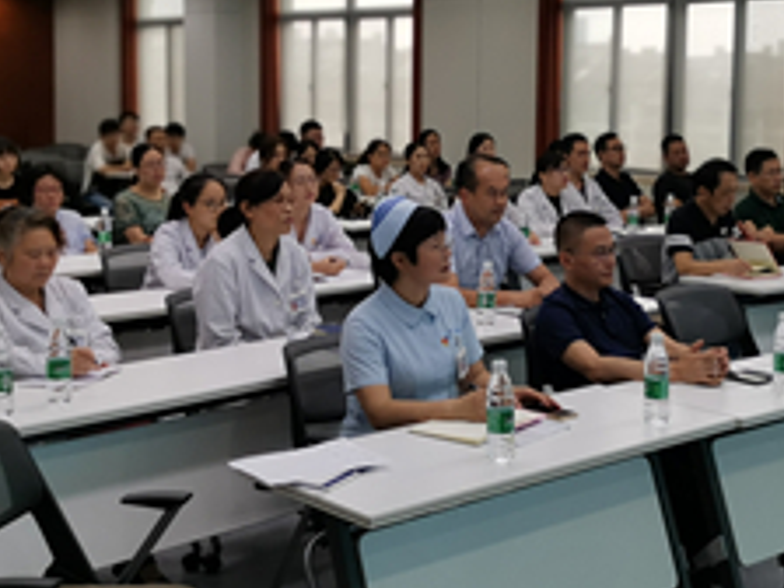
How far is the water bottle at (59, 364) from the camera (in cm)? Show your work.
Edges: (59, 326), (59, 401)
Actual size ≈ 19.9 cm
Apparent size = 401 - 326 = 75 px
Focal length ≈ 1310 px
Depth = focal length * actual size / apparent size = 1310 * 19.9 / 75 = 347.6 cm
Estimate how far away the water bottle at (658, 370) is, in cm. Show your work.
Edges: (656, 328), (656, 424)
Actual size ≈ 24.8 cm
Apparent size = 424 - 328 = 96 px
Depth = focal length * actual size / apparent size = 1310 * 24.8 / 96 = 338.4 cm
